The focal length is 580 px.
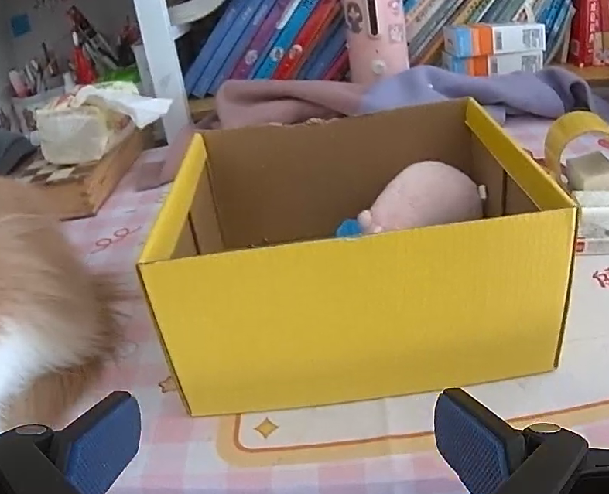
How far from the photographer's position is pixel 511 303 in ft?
1.026

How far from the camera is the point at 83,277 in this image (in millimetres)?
432

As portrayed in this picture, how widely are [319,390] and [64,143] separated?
486mm

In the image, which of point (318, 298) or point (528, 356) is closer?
point (318, 298)

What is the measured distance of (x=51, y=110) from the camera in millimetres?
645

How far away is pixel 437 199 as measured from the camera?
1.430 feet

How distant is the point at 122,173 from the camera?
29.29 inches

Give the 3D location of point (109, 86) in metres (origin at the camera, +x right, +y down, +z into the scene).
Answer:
(-0.256, -0.213, 0.711)

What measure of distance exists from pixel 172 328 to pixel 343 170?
236 millimetres

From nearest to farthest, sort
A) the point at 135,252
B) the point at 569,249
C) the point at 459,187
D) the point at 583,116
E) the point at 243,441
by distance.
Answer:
the point at 569,249, the point at 243,441, the point at 459,187, the point at 583,116, the point at 135,252

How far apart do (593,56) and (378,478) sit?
0.800 meters

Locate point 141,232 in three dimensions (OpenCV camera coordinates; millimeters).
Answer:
(-173, -16, 599)

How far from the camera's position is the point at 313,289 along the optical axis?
0.304 m

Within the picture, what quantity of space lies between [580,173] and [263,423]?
0.375 meters

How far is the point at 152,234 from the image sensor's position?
12.64 inches

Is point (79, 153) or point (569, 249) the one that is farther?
point (79, 153)

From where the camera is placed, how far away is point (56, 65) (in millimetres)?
1010

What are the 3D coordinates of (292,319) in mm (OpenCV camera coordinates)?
(-6, 40, 313)

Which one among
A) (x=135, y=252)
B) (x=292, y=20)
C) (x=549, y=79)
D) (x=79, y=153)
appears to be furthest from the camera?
(x=292, y=20)

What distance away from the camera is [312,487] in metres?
0.299

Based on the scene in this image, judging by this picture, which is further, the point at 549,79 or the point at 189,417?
the point at 549,79

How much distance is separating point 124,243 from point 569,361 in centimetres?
43.8

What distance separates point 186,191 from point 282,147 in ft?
0.376
